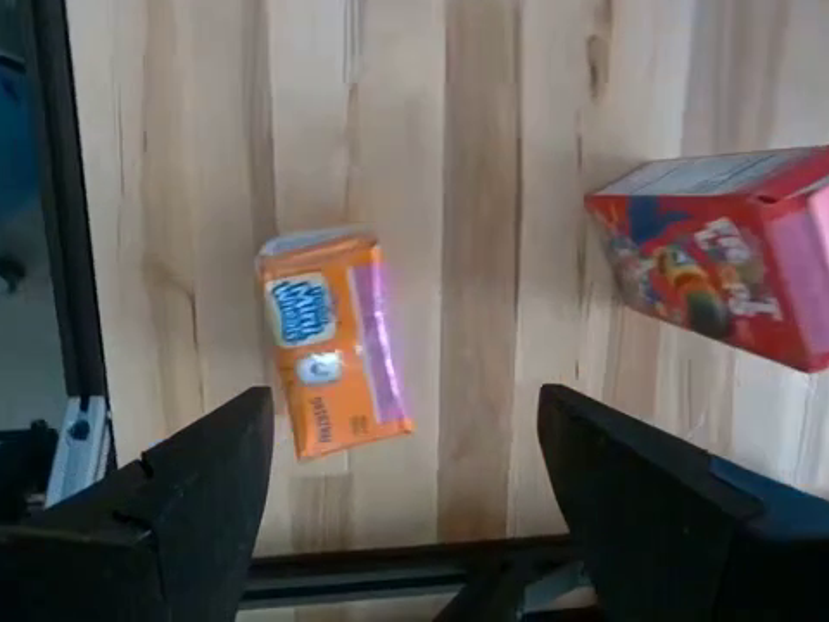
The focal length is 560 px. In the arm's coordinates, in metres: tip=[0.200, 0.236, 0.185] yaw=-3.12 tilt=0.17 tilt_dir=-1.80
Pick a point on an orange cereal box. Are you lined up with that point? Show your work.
Orange cereal box: pixel (320, 270)
Spot straight below the gripper: (381, 322)
Gap right in the image: about -0.021 m
Gap up in the image: about 0.017 m
Image right, in the arm's axes = (cos(yaw), sin(yaw)) = (cos(-3.12), sin(-3.12)) = (-1.000, -0.022)
Image up, in the arm's axes = (-sin(yaw), cos(yaw)) = (0.022, -1.000)
Move = gap right * image right + gap up * image up = -0.021 * (-1.000, -0.022) + 0.017 * (0.022, -1.000) = (0.021, -0.017) m
New position = tip + move = (0.200, 0.236) + (0.021, -0.017) = (0.221, 0.219) m
Distance to move = sqrt(0.021^2 + (-0.017)^2) = 0.027 m
Lined up (within 0.02 m)? 0.027 >= 0.02, so no
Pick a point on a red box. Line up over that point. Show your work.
Red box: pixel (741, 239)
Spot straight below the gripper: (381, 322)
Gap right in the image: about 0.135 m
Gap up in the image: about 0.027 m
Image right, in the arm's axes = (cos(yaw), sin(yaw)) = (cos(-3.12), sin(-3.12)) = (-1.000, -0.022)
Image up, in the arm's axes = (-sin(yaw), cos(yaw)) = (0.022, -1.000)
Move = gap right * image right + gap up * image up = 0.135 * (-1.000, -0.022) + 0.027 * (0.022, -1.000) = (-0.134, -0.030) m
New position = tip + move = (0.200, 0.236) + (-0.134, -0.030) = (0.066, 0.206) m
Distance to move = sqrt((-0.134)^2 + (-0.030)^2) = 0.137 m
Already lined up (within 0.02 m)? 0.137 >= 0.02, so no
